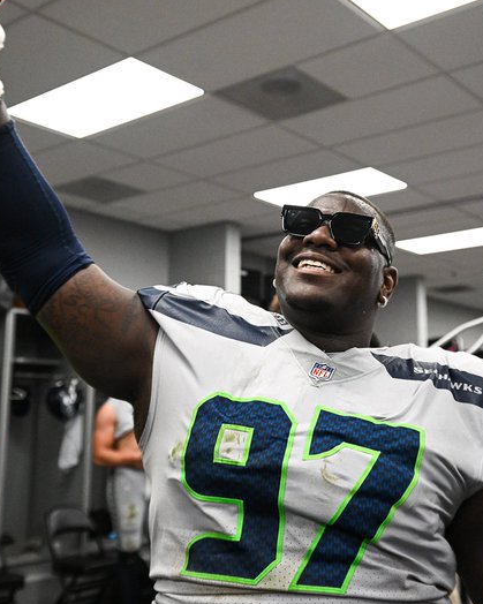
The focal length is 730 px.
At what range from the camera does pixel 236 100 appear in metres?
3.84

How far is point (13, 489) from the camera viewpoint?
214 inches

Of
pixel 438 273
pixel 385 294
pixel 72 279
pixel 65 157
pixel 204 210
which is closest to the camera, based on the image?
pixel 72 279

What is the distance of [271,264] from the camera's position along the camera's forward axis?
7.56m

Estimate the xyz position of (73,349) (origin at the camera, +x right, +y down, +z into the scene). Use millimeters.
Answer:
(-226, 64, 975)

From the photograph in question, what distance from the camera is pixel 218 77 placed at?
3.56 metres

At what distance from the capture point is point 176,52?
3291 millimetres

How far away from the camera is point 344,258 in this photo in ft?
3.87

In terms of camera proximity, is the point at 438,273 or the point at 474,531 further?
the point at 438,273

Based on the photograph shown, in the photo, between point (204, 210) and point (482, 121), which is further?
point (204, 210)

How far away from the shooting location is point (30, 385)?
550 centimetres

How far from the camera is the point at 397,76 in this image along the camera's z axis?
3.54 metres

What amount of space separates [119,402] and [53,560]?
4.04 feet

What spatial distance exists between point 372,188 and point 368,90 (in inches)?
69.3

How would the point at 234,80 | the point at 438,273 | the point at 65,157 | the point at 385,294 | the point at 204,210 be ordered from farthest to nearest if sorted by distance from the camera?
the point at 438,273, the point at 204,210, the point at 65,157, the point at 234,80, the point at 385,294

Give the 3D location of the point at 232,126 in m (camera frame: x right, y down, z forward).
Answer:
(-0.05, -1.02, 4.20)

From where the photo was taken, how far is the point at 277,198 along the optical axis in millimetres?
5587

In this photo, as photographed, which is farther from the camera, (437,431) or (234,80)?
(234,80)

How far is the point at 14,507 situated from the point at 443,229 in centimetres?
429

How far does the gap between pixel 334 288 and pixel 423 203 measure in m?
4.88

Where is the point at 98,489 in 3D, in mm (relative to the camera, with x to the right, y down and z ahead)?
(-1081, 1414, 5529)

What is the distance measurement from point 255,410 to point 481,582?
42 centimetres

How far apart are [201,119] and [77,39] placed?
3.45 ft
